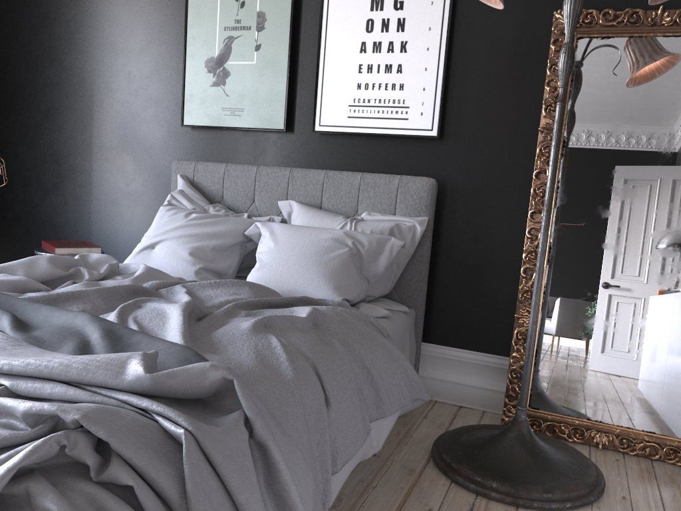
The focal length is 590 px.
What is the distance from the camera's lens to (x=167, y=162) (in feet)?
13.4

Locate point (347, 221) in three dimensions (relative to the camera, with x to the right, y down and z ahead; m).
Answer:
(0.04, -0.25, 3.26)

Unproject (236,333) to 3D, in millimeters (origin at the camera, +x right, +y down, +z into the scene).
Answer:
(-362, 228, 2050)

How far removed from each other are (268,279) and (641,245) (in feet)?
6.09

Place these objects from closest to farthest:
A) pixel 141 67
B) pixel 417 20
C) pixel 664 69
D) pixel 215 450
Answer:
pixel 215 450 → pixel 664 69 → pixel 417 20 → pixel 141 67

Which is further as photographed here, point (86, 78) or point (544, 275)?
point (86, 78)

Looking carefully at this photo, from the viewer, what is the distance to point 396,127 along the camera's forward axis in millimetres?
3401

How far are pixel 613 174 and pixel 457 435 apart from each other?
1516mm

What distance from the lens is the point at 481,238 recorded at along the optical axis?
3332 mm

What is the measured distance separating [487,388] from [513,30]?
198 centimetres

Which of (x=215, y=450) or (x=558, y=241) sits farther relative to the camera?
(x=558, y=241)

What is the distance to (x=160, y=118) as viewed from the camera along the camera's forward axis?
407cm

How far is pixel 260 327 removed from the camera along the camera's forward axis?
2129 mm

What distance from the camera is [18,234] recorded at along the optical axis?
470 cm

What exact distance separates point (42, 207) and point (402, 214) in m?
2.95

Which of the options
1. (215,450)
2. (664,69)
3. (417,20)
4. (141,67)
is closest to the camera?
(215,450)

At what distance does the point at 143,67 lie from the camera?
4084mm

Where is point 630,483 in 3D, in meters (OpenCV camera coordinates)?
(1.30, 0.97, 2.64)

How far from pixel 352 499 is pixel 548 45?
245cm

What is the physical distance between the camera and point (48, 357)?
1.45m

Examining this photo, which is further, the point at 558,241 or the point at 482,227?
the point at 482,227

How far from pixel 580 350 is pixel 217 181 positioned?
7.73 ft

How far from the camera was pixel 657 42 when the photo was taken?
288 cm
